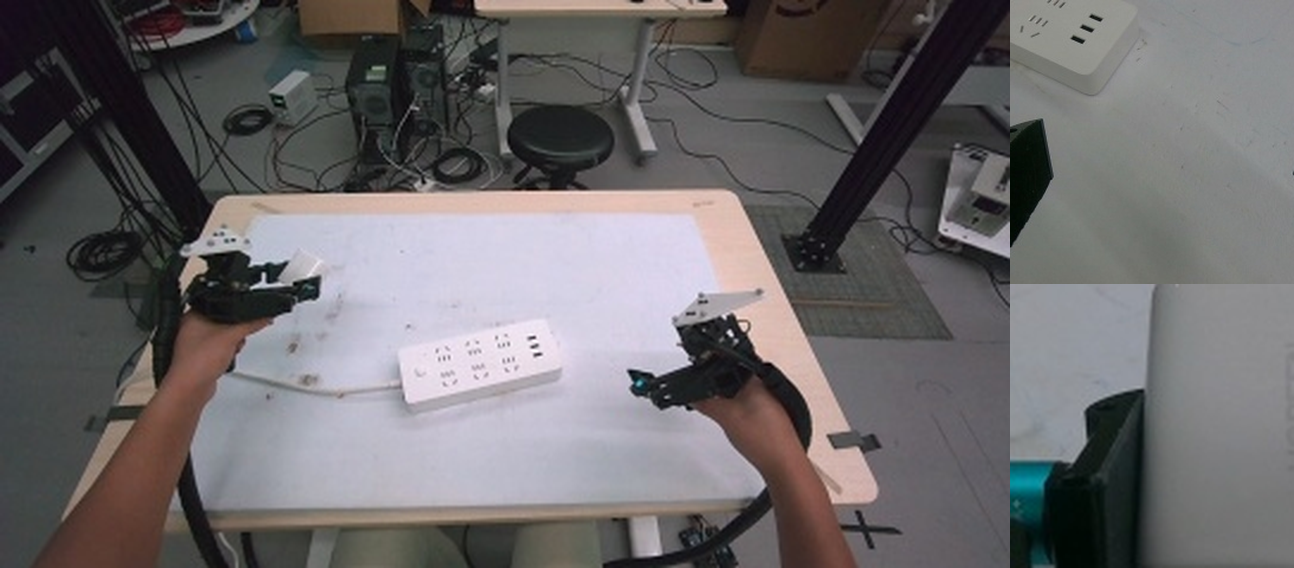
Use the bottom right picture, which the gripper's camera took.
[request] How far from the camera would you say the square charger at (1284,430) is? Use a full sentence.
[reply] The photo places the square charger at (1284,430) at a depth of 3.6 inches.
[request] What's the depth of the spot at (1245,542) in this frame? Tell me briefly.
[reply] The spot at (1245,542) sits 3.4 inches from the camera.
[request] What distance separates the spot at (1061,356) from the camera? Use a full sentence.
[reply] The spot at (1061,356) has a depth from the camera of 11.8 inches.
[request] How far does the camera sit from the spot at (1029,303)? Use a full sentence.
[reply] Relative to the camera, the spot at (1029,303) sits at a depth of 12.8 inches.
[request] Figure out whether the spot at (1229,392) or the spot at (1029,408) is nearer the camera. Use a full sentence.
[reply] Comparing how far the spot at (1029,408) and the spot at (1229,392) are from the camera, the nearer is the spot at (1229,392).
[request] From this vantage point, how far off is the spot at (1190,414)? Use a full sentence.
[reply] The distance from the camera to the spot at (1190,414) is 3.7 inches.
